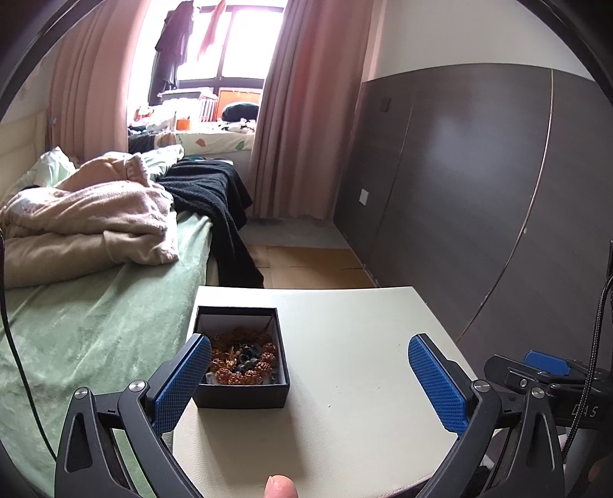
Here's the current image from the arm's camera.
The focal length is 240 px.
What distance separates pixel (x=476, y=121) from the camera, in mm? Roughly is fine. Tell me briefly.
Looks like 553 mm.
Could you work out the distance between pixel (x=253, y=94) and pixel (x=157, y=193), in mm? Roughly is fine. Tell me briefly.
Around 2028 mm.
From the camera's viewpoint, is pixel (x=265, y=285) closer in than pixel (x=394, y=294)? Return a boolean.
false
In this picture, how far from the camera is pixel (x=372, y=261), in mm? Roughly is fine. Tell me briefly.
Roughly 1299 mm from the viewpoint.
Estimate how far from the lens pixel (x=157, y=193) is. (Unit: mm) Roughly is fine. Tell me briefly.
The camera is 497 mm from pixel (x=157, y=193).
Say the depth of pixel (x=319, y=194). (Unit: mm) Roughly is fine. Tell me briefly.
About 1680 mm.
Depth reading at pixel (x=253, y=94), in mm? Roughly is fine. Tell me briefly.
1839 mm.
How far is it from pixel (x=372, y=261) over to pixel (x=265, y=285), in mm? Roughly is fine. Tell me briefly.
The distance is about 606 mm.
